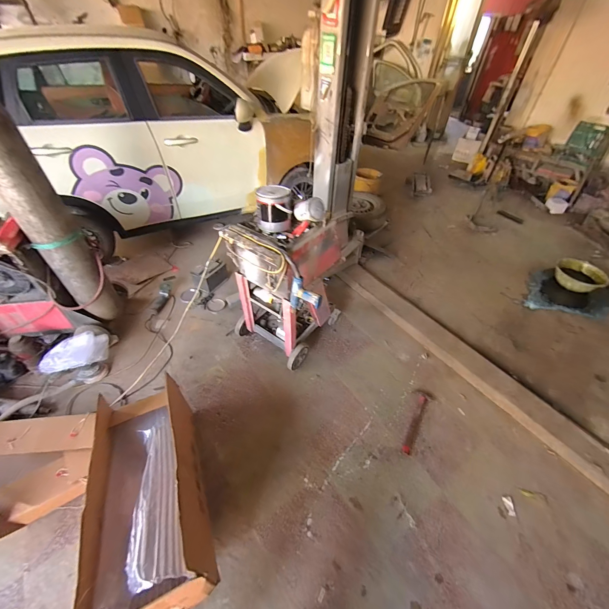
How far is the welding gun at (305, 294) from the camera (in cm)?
131.5
